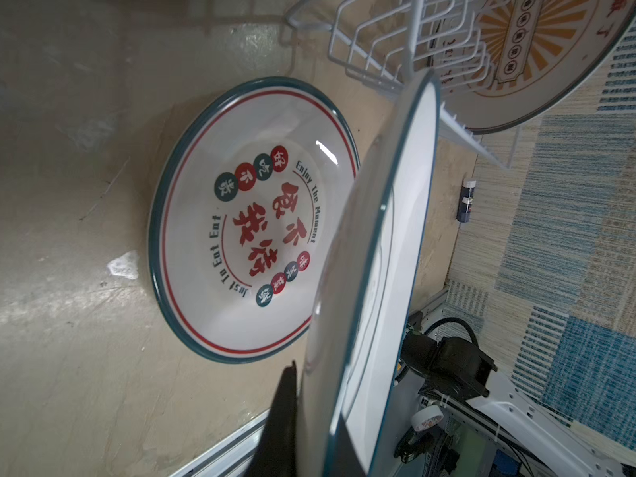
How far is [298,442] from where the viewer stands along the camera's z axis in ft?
0.205

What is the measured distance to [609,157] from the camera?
22.23 inches

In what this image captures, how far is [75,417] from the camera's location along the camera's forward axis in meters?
0.157

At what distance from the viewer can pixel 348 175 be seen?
0.264 meters

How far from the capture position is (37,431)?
14.5 cm

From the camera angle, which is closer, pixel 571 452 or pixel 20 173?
pixel 20 173

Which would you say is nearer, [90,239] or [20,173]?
[20,173]

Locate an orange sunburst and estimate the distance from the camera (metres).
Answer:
(539, 61), 0.261 metres

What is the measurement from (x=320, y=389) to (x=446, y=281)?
0.820 m

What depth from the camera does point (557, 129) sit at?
24.13 inches

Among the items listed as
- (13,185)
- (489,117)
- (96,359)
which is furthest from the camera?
(489,117)

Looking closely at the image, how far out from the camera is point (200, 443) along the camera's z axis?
0.236 meters

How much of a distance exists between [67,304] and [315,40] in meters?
0.242

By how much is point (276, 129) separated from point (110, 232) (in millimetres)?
123

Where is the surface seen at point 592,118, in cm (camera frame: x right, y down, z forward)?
(57.5, -23.6, 57.6)

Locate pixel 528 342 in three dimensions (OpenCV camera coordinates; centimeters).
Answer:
(51.0, 23.6, 67.6)

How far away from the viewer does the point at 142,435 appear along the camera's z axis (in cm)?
19.3

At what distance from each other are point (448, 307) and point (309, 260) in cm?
67.6
